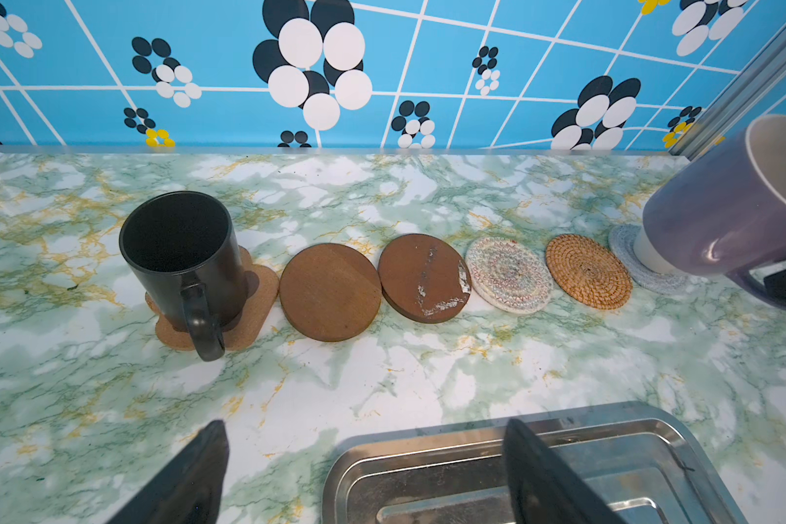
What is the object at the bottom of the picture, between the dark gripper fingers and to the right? It is a shiny metal tray with a raised rim.
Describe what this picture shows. A green and white marbled surface holds two mugs, a row of round flat discs and a metal tray, with a blue flower-patterned backdrop behind them.
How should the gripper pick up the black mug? Grip it gently by its handle or around its sides, and keep it upright while lifting.
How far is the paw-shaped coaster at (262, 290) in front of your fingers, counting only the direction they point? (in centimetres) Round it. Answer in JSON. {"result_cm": 23}
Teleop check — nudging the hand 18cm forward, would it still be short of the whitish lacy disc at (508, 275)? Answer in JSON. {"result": true}
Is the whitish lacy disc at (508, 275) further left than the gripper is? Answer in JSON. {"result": false}
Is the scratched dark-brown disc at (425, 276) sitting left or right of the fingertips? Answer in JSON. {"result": "right"}
